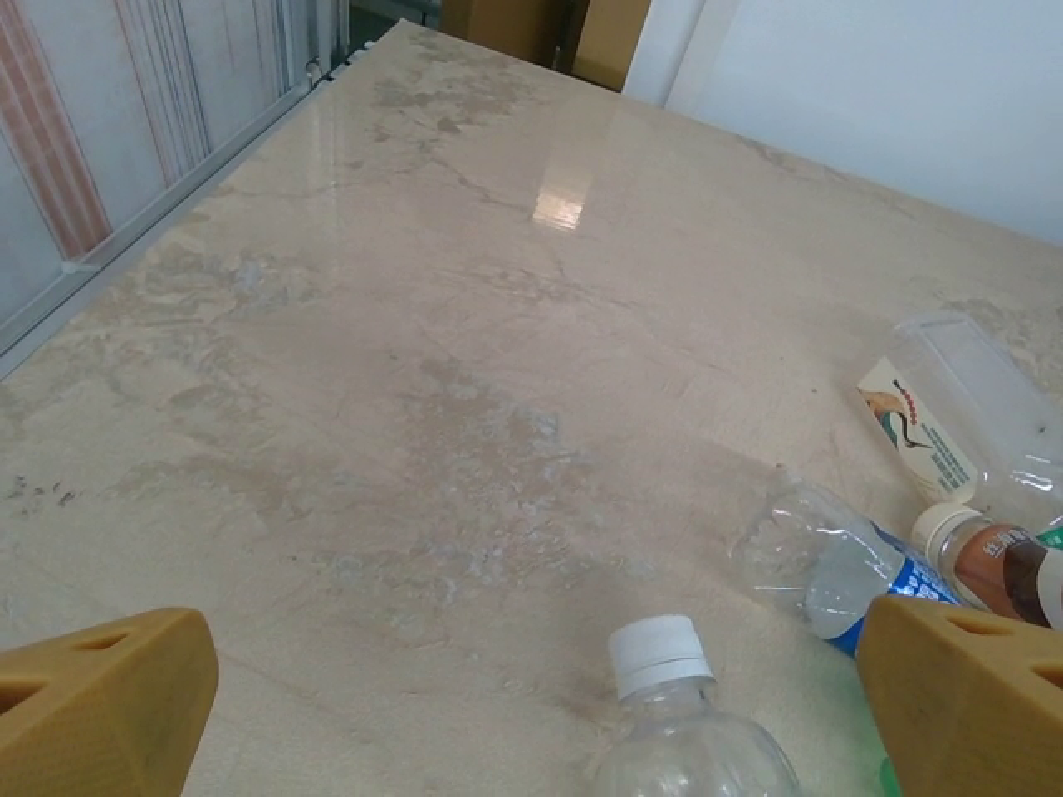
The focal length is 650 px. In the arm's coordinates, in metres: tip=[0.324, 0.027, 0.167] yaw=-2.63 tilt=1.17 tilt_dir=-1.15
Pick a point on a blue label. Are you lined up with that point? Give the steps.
Blue label: at (917, 580)
Spot straight below the gripper: (427, 796)
Error right in the image ≈ 0.160 m
Error up in the image ≈ 0.064 m
Image right, in the arm's axes = (cos(yaw), sin(yaw)) = (cos(-2.63), sin(-2.63)) = (-0.872, -0.490)
Image up, in the arm's axes = (-sin(yaw), cos(yaw)) = (0.490, -0.872)
Move = error right × image right + error up × image up = 0.160 × (-0.872, -0.490) + 0.064 × (0.490, -0.872) = (-0.108, -0.134) m
Goal = tip + move = (0.324, 0.027) + (-0.108, -0.134) = (0.216, -0.107) m
Length of the move = √((-0.108)² + (-0.134)²) = 0.172 m
Lined up (within 0.02 m)? 0.172 ≥ 0.02, so no
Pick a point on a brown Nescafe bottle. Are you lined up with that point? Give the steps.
Brown Nescafe bottle: at (999, 568)
Spot straight below the gripper: (427, 796)
Error right in the image ≈ 0.210 m
Error up in the image ≈ 0.077 m
Image right, in the arm's axes = (cos(yaw), sin(yaw)) = (cos(-2.63), sin(-2.63)) = (-0.872, -0.490)
Image up, in the arm's axes = (-sin(yaw), cos(yaw)) = (0.490, -0.872)
Move = error right × image right + error up × image up = 0.210 × (-0.872, -0.490) + 0.077 × (0.490, -0.872) = (-0.145, -0.170) m
Goal = tip + move = (0.324, 0.027) + (-0.145, -0.170) = (0.179, -0.143) m
Length of the move = √((-0.145)² + (-0.170)²) = 0.223 m
Lined up (within 0.02 m)? 0.223 ≥ 0.02, so no
